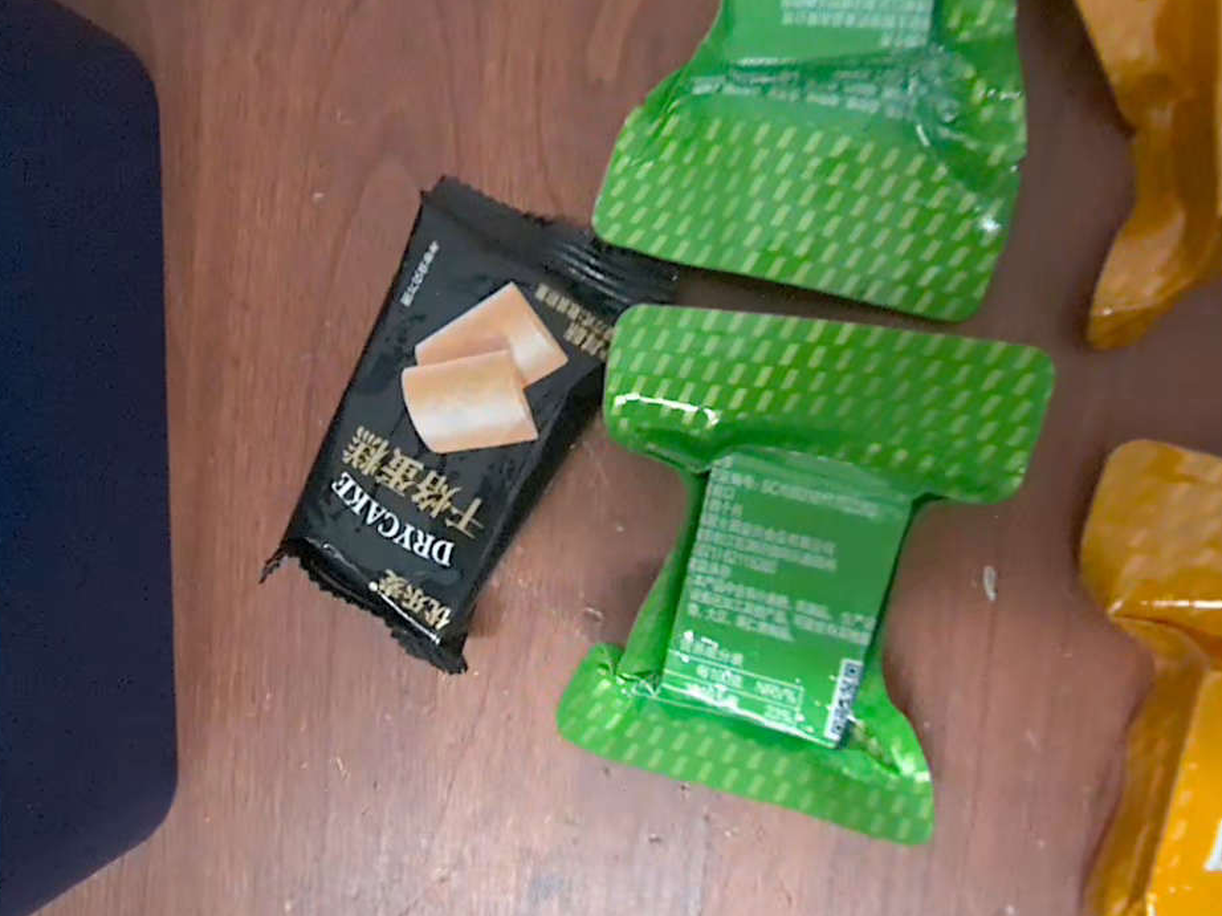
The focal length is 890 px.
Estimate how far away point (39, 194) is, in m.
0.17
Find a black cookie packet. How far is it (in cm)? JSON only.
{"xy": [476, 386], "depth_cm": 17.0}
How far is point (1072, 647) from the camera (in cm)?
15.4
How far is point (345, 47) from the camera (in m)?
0.19
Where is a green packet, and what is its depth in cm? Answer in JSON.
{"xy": [821, 424], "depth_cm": 15.1}
